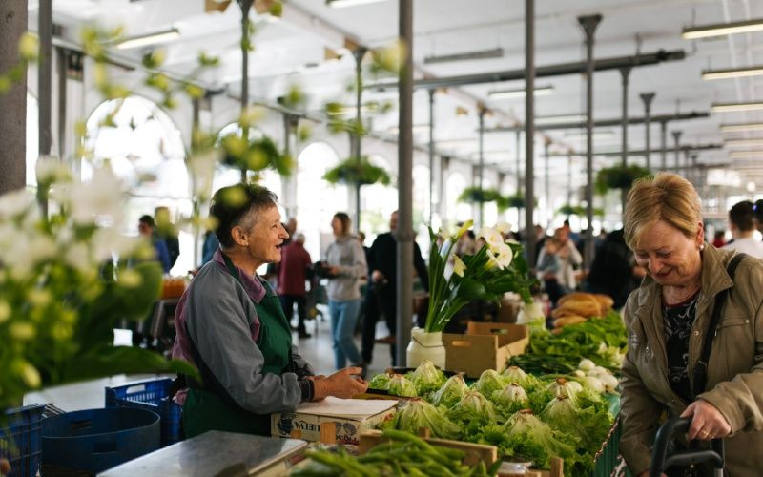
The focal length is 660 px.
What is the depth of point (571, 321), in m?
4.367
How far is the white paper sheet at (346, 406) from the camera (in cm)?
199.9
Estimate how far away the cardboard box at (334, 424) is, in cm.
195.3
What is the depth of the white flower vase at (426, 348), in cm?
293.9
